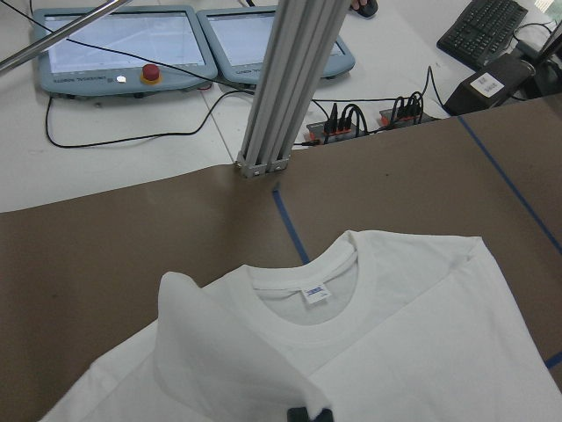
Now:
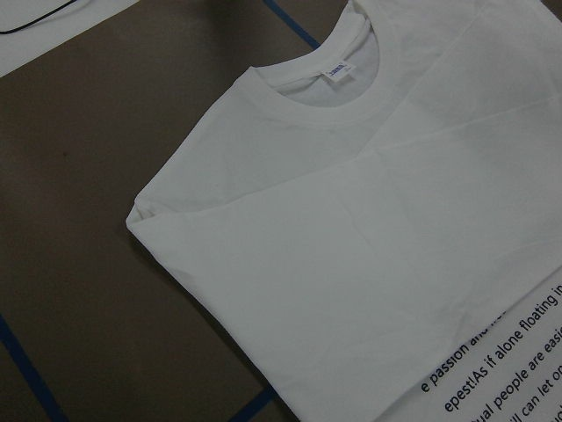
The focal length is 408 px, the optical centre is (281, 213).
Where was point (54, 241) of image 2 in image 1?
out of view
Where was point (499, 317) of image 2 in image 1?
out of view
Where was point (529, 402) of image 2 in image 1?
out of view
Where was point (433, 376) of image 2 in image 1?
out of view
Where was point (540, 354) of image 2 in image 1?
out of view
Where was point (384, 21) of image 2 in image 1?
[370, 257]
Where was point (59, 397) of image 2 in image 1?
out of view
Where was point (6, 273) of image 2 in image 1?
out of view
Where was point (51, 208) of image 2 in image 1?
out of view
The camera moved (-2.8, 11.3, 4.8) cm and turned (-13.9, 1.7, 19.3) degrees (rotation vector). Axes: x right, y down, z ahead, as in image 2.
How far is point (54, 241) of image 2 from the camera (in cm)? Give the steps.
Match in image 1: out of view, so can't triangulate
Depth ≈ 35.2 cm
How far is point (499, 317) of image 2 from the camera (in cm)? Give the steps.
Match in image 1: out of view, so can't triangulate
Depth ≈ 35.2 cm
